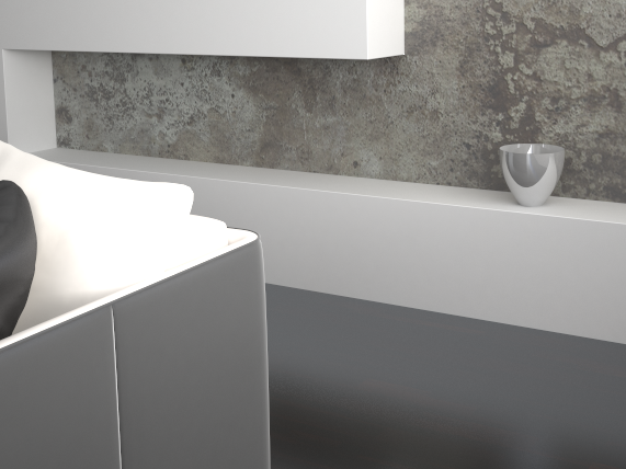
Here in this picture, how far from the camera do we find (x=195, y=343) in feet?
5.43

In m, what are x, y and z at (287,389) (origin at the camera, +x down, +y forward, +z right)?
(0.43, 2.79, -0.07)

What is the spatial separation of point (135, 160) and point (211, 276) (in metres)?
2.66

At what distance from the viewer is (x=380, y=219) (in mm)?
3429

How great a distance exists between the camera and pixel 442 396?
2716mm

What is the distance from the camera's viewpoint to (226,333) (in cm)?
173

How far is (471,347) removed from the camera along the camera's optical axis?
120 inches

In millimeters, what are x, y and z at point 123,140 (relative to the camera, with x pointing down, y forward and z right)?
(-426, 4389, -858)

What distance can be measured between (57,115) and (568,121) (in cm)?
247

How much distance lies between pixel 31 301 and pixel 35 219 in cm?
14

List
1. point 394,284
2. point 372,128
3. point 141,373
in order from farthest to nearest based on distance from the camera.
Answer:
point 372,128 > point 394,284 > point 141,373

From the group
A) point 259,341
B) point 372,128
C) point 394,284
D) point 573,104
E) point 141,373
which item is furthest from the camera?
point 372,128

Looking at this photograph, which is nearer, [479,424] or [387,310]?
[479,424]

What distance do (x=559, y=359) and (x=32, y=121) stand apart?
2706 millimetres

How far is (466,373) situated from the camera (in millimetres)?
2867

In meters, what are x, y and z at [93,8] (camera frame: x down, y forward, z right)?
(-0.93, 3.94, -0.90)

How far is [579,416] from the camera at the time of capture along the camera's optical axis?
2.57m

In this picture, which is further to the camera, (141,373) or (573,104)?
(573,104)

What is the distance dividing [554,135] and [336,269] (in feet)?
3.04

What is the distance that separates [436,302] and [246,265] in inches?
67.6

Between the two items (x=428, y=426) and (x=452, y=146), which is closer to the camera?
(x=428, y=426)

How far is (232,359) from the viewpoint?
1.76m

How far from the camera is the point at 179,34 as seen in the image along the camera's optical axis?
3.73m
